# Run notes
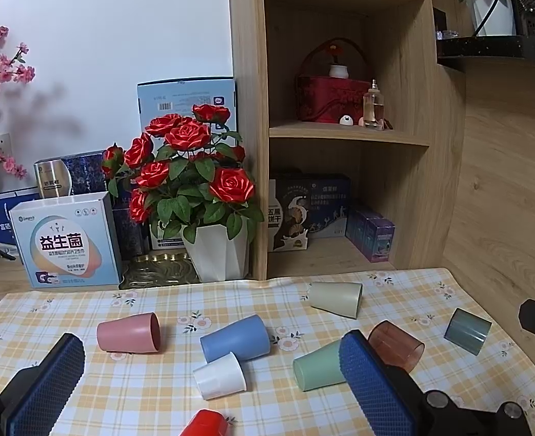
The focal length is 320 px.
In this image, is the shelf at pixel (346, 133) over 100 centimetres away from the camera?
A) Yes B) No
B)
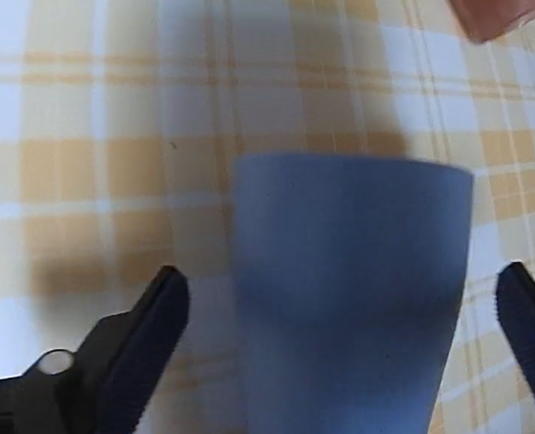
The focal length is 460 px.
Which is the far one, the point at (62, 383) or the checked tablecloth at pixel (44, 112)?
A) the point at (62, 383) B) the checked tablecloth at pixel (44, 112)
B)
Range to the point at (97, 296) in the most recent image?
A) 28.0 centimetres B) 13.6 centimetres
B)
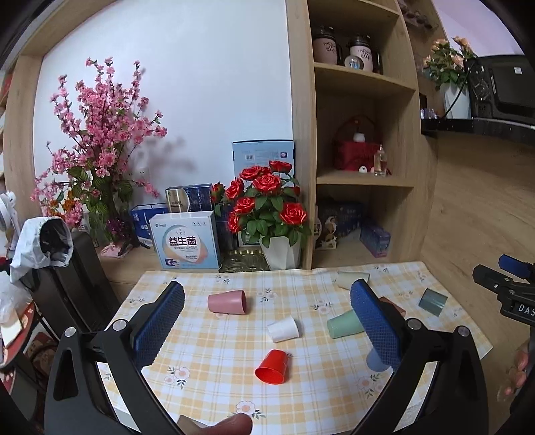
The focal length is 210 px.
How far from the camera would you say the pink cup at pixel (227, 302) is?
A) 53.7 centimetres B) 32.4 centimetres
A)
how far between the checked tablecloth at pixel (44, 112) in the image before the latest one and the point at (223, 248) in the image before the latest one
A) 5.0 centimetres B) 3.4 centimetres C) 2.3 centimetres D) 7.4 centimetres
D)
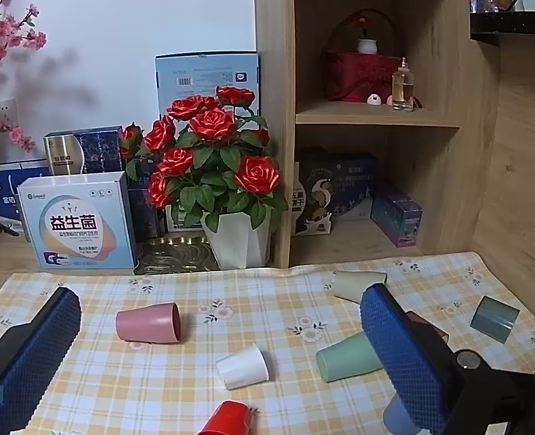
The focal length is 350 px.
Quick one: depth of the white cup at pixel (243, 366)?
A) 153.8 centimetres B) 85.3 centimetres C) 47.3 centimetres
C)
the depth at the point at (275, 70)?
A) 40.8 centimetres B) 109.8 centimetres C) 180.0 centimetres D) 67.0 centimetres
D)
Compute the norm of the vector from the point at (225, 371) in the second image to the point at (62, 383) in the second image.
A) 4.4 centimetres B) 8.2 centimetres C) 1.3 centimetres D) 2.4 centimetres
B)
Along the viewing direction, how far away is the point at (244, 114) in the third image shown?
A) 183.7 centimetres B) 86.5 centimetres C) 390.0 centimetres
B)
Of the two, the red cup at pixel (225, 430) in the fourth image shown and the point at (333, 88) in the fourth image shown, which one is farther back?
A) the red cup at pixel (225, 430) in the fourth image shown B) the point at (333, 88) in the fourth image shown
B)
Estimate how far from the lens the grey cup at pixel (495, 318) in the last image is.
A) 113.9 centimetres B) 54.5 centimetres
B)
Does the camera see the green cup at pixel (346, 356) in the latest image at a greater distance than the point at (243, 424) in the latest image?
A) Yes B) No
A)
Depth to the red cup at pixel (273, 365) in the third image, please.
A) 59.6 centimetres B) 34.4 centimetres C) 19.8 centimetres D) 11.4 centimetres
B)
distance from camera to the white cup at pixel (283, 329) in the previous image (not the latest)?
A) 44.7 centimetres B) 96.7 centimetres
A)
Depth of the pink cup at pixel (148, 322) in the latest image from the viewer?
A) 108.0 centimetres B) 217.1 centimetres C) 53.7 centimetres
C)
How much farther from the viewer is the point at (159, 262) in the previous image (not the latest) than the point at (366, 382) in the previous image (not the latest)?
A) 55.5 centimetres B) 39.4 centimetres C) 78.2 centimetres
A)
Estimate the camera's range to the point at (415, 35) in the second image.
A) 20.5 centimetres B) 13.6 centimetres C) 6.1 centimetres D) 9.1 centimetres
A)
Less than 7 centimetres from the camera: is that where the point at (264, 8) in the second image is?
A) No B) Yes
A)
